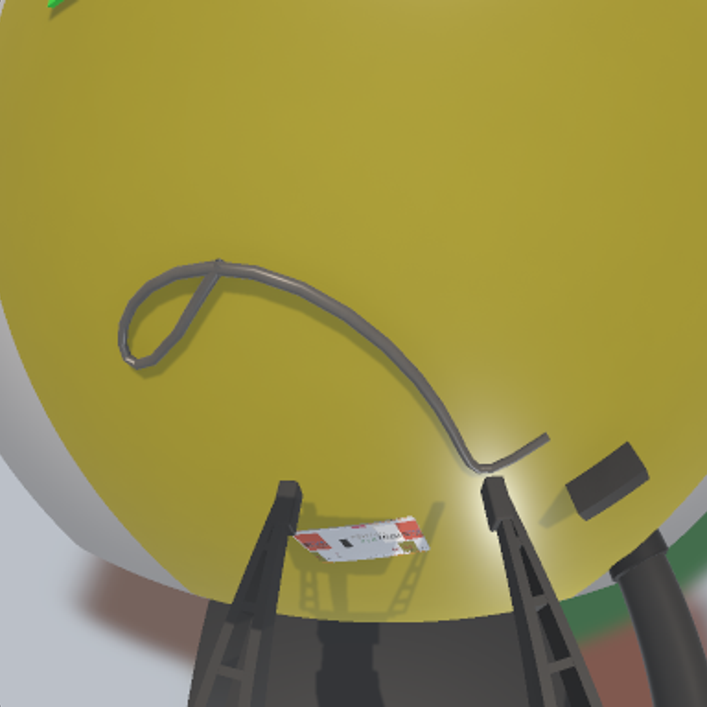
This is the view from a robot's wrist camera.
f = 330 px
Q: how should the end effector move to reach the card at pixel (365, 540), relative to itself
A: 17 millimetres to the left, 111 millimetres down, 33 millimetres forward
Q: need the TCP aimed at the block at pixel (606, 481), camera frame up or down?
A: Down
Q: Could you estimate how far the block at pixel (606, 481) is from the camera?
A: 153 millimetres
